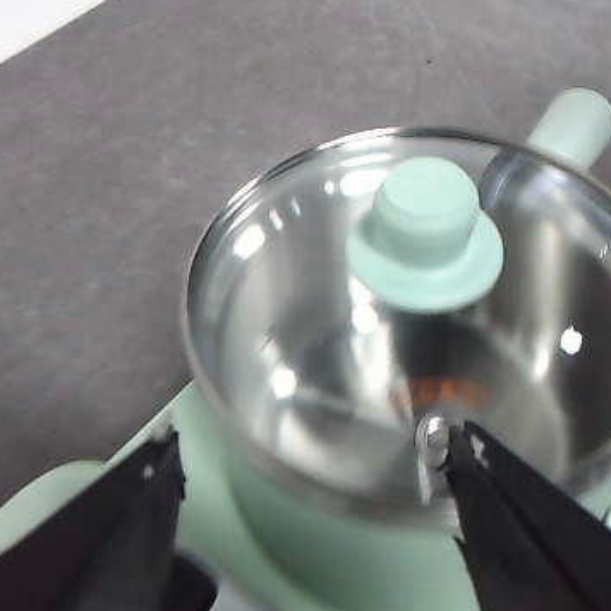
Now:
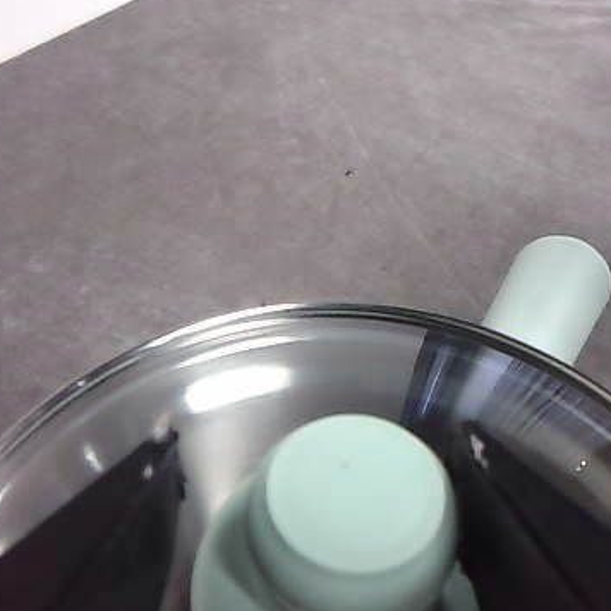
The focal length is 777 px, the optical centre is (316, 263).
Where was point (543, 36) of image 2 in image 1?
out of view
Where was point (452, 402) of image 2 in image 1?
[488, 186]
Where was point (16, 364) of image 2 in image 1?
[181, 210]
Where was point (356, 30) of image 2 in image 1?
out of view
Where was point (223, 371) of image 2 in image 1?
[347, 171]
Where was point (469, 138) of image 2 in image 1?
[533, 28]
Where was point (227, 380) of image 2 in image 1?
[349, 176]
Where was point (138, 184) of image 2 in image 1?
[257, 76]
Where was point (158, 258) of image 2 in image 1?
[278, 133]
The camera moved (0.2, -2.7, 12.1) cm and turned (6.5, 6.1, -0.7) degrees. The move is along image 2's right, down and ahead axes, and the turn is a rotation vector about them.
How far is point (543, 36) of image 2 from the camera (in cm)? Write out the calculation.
In image 1: out of view, so can't triangulate
Depth by eye ≈ 62.4 cm
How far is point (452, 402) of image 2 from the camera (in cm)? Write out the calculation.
In image 1: (488, 186)
Lens distortion: small
Without the rotation = (488, 186) rotated by (-6.5, -6.1, 0.7) degrees = (403, 277)
Disparity in y = 277 - 402 = -125 px
Pixels from centre = 277 - 263 = 14 px
Depth = (focal length × move down - pixels from centre × move ahead) / disparity = (777 × (-2.7) - 14 × 12.1) / (-125) = (-2097.9 - 169.4) / (-125) = -2267.3 / (-125) = 18.1 cm
